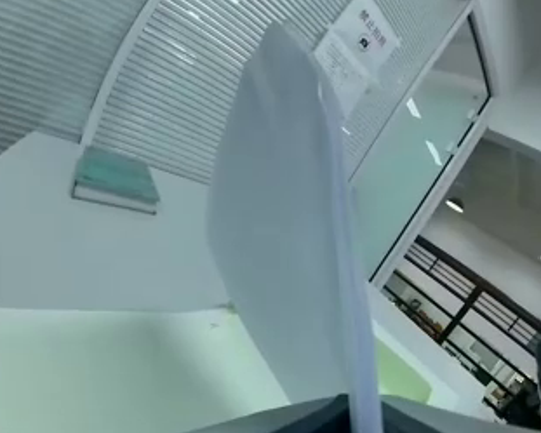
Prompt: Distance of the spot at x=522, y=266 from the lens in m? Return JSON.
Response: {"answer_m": 3.74}

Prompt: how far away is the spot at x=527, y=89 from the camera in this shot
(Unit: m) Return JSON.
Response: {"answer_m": 1.56}

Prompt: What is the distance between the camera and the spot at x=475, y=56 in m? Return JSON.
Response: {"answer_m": 1.44}

